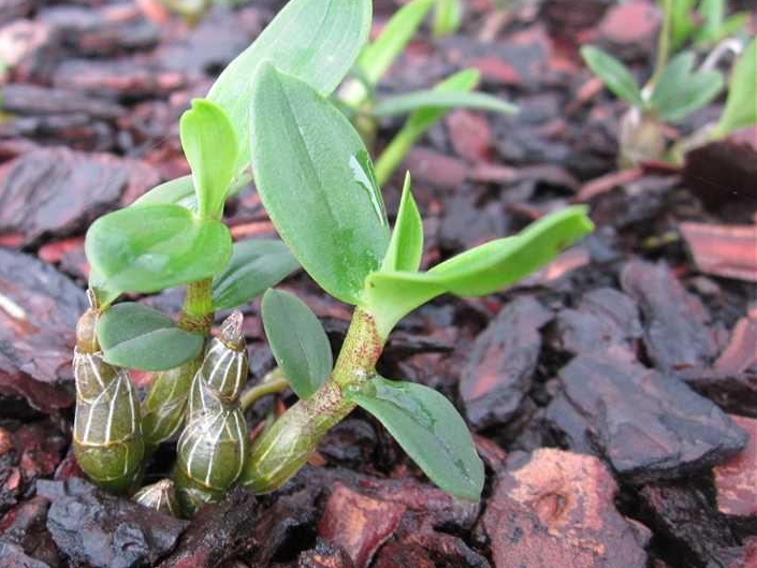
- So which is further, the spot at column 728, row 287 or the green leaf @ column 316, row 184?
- The spot at column 728, row 287.
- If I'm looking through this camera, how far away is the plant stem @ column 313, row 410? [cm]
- Somewhere near 14.8 centimeters.
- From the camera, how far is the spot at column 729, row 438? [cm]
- I'd say 16.3 centimeters.
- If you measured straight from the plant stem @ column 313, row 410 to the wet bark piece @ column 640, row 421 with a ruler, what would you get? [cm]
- Best guess: 5.4 centimeters.
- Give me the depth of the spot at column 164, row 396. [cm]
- Its depth is about 16.1 centimeters.
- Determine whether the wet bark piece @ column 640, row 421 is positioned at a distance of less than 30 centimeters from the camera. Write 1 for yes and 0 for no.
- 1
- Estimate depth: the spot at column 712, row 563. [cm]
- Close to 15.4 centimeters.
